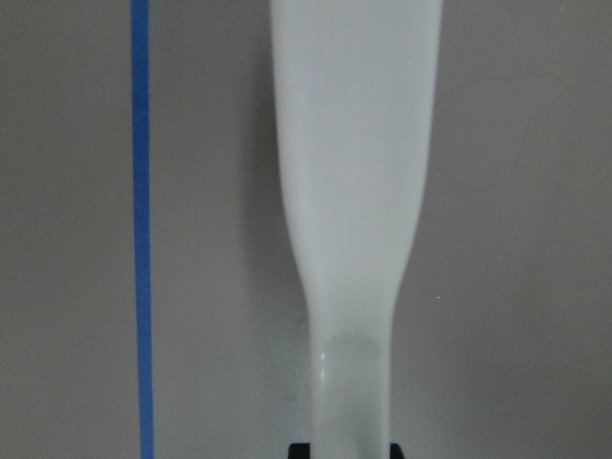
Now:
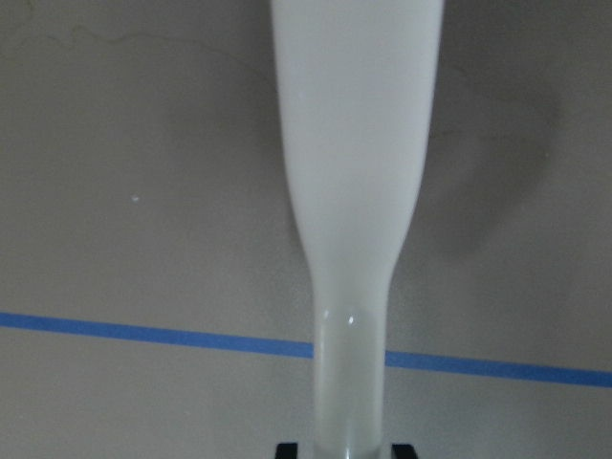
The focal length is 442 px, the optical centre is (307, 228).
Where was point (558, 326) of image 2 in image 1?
out of view
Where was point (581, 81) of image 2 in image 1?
[594, 342]
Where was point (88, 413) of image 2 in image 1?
out of view
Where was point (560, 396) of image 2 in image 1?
out of view
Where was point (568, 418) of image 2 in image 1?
out of view
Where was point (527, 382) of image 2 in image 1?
out of view
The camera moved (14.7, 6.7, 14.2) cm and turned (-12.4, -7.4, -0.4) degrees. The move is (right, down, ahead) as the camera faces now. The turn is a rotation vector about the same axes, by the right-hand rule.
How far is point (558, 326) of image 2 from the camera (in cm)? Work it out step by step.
Same point in image 1: out of view, so can't triangulate
Estimated depth ≈ 20.1 cm
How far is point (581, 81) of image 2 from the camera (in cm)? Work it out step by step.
Same point in image 1: (594, 342)
Lens distortion: small
Corrected for the turn = (594, 342) rotated by (12.4, 7.4, 0.4) degrees = (671, 252)
Parallax in y = 252 - 81 = 171 px
Pixels from centre = 252 - 228 = 24 px
Depth = (focal length * move down - pixels from centre * move ahead) / parallax = (442 * 6.7 - 24 * 14.2) / 171 = (2961.4 - 340.8) / 171 = 2620.6 / 171 = 15.3 cm
